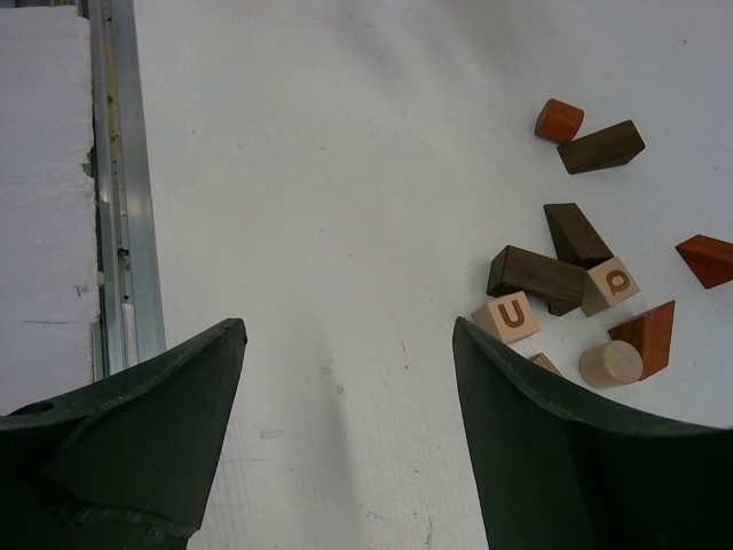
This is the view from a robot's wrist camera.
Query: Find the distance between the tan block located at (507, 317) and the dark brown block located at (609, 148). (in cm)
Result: About 19.3 centimeters, straight-line.
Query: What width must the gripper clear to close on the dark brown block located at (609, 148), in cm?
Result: Just about 3.2 centimeters.
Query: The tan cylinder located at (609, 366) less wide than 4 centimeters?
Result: Yep.
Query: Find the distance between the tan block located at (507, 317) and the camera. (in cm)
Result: Close to 30.0 centimeters.
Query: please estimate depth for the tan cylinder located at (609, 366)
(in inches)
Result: The camera is 11.7 inches from the tan cylinder located at (609, 366).
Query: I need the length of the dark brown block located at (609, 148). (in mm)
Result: Around 65 millimeters long.
